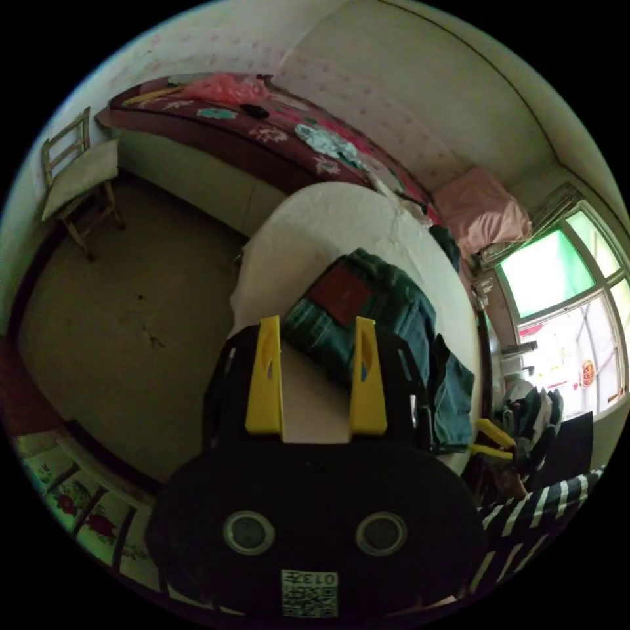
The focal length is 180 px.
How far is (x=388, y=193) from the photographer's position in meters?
0.86

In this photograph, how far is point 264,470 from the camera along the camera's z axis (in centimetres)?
4.5

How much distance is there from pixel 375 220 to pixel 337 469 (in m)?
0.66

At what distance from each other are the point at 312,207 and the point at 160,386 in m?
1.16

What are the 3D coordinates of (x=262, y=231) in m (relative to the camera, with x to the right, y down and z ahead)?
(-0.101, -0.165, 0.305)

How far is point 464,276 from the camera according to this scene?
1401mm

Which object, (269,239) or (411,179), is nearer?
(269,239)

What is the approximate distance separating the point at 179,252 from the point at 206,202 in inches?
15.83

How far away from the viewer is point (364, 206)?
553 millimetres

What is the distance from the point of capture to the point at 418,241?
2.363 ft

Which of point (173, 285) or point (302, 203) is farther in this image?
point (173, 285)

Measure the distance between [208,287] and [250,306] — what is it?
106.0 centimetres

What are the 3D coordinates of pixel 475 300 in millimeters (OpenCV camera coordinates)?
(1430, -186, 1295)

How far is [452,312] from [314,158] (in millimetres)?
938

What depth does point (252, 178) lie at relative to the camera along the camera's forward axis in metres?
0.70

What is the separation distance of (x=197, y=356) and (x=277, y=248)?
3.136 feet

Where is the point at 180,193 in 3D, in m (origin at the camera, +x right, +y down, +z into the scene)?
(-0.918, -0.856, 0.851)

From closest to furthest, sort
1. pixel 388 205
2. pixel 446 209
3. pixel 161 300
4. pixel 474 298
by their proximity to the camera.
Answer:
pixel 388 205 → pixel 161 300 → pixel 474 298 → pixel 446 209

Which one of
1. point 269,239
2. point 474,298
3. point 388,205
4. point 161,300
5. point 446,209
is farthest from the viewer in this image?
point 446,209

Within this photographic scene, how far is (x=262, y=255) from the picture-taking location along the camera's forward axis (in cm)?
29.4

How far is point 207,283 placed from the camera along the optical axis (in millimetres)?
1090

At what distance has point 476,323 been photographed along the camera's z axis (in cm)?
94.5

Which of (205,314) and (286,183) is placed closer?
(286,183)
